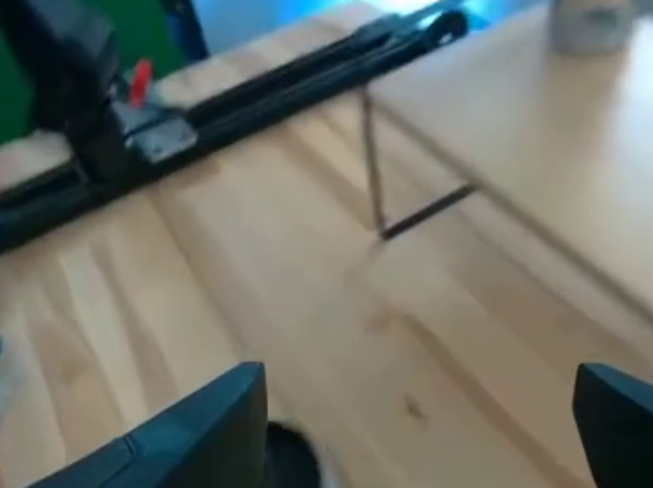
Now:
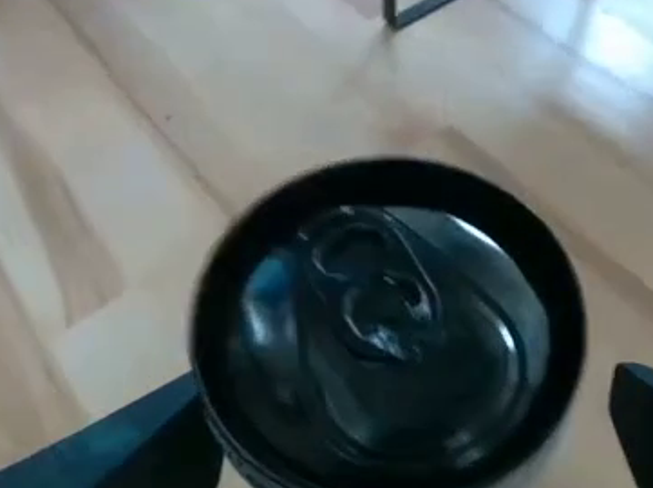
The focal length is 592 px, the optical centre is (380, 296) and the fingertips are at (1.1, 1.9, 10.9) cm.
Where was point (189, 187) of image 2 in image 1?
[234, 349]
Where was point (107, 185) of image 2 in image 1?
[184, 348]
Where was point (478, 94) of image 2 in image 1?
[435, 290]
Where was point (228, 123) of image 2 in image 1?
[266, 306]
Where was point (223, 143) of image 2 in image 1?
[261, 320]
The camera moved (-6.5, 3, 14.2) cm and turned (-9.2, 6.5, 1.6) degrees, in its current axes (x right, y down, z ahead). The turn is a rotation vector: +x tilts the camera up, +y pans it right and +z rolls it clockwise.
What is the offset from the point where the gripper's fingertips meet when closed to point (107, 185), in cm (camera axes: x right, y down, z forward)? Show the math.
Match in image 1: (184, 348)
Lens distortion: small
Corrected for the turn = (184, 348) rotated by (9.2, -6.5, -1.6) degrees = (107, 260)
Parallax in y = 260 − 185 = 75 px
Pixels from centre = 260 − 296 = -36 px
Depth = (focal length × move down − pixels from centre × move ahead) ÷ parallax = (592 × 3 − (-36) × 14.2) ÷ 75 = (1776 − (-511.2)) ÷ 75 = 2287.2 ÷ 75 = 30.5 cm
Right of the camera = (x − centre x) × depth ÷ focal length = (107 − 380) × 30.5 ÷ 592 = -14.1 cm
Down from the camera = (y − centre y) × depth ÷ focal length = (185 − 296) × 30.5 ÷ 592 = -5.7 cm
From the fingertips = (right, down, depth) − fingertips = (-14.1, -5.7, 30.5) − (1.1, 1.9, 10.9) = (-15.2, -7.6, 19.6) cm
Would the fingertips close on that exact spot? no
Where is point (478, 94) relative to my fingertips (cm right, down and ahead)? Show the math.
Match in image 1: (435, 290)
Lens distortion: small
Corrected for the turn = (435, 290) rotated by (9.2, -6.5, -1.6) degrees = (366, 193)
Parallax in x = 366 − 478 = -112 px
Pixels from centre = 366 − 380 = -14 px
Depth = (focal length × move right − pixels from centre × move ahead) ÷ parallax = (592 × (-6.5) − (-14) × 14.2) ÷ (-112) = (-3848 − (-198.8)) ÷ (-112) = -3649.2 ÷ (-112) = 32.6 cm
Right of the camera = (x − centre x) × depth ÷ focal length = (478 − 380) × 32.6 ÷ 592 = 5.4 cm
Down from the camera = (y − centre y) × depth ÷ focal length = (94 − 296) × 32.6 ÷ 592 = -11.1 cm
From the fingertips = (right, down, depth) − fingertips = (5.4, -11.1, 32.6) − (1.1, 1.9, 10.9) = (4.3, -13.0, 21.7) cm
Would the fingertips close on that exact spot? no
